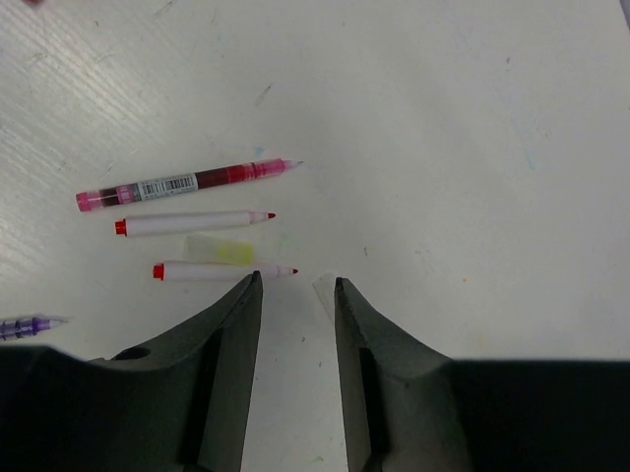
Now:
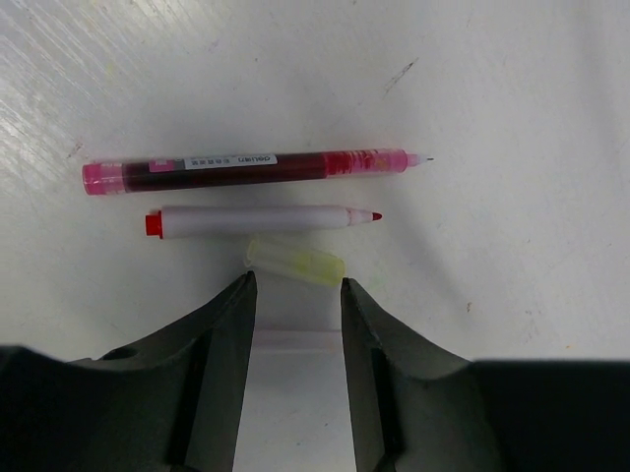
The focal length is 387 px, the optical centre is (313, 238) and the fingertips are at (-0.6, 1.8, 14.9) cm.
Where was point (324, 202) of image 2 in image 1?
[231, 208]
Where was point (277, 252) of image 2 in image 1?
[205, 244]
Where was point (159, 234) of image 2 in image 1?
[125, 234]
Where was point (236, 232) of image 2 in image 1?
[175, 231]
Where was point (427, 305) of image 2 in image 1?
[331, 257]
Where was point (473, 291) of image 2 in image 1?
[365, 238]
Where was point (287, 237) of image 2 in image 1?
[211, 233]
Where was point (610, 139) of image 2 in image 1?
[432, 116]
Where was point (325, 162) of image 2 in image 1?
[227, 174]
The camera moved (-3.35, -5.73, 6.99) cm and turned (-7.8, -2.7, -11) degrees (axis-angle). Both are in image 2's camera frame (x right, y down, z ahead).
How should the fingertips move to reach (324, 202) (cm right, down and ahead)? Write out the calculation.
In image 1: (231, 208)
Lens distortion: small
Corrected for the turn = (231, 208) rotated by (7.8, 2.7, 11) degrees = (261, 141)
Shift in x = 261 − 324 = -63 px
Pixels from centre = 261 − 313 = -52 px
Depth = (focal length × move right − pixels from centre × move ahead) / shift = (387 × (-3.35) − (-52) × 6.99) / (-63) = (-1296.45 − (-363.48)) / (-63) = -932.97 / (-63) = 14.8 cm
Right of the camera = (x − centre x) × depth / focal length = (324 − 313) × 14.8 / 387 = 0.4 cm
Down from the camera = (y − centre y) × depth / focal length = (202 − 238) × 14.8 / 387 = -1.4 cm
Offset = (right, down, depth) − fingertips = (0.4, -1.4, 14.8) − (-0.6, 1.8, 14.9) = (1.0, -3.2, -0.1) cm
Would the fingertips close on that exact spot? no
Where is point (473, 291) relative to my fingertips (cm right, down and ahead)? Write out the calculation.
In image 1: (365, 238)
Lens distortion: small
Corrected for the turn = (365, 238) rotated by (7.8, 2.7, 11) degrees = (388, 197)
Shift in y = 197 − 291 = -94 px
Pixels from centre = 197 − 238 = -41 px
Depth = (focal length × move down − pixels from centre × move ahead) / shift = (387 × (-5.73) − (-41) × 6.99) / (-94) = (-2217.51 − (-286.59)) / (-94) = -1930.92 / (-94) = 20.5 cm
Right of the camera = (x − centre x) × depth / focal length = (473 − 313) × 20.5 / 387 = 8.5 cm
Down from the camera = (y − centre y) × depth / focal length = (291 − 238) × 20.5 / 387 = 2.8 cm
Offset = (right, down, depth) − fingertips = (8.5, 2.8, 20.5) − (-0.6, 1.8, 14.9) = (9.1, 1.0, 5.6) cm
Would the fingertips close on that exact spot? no
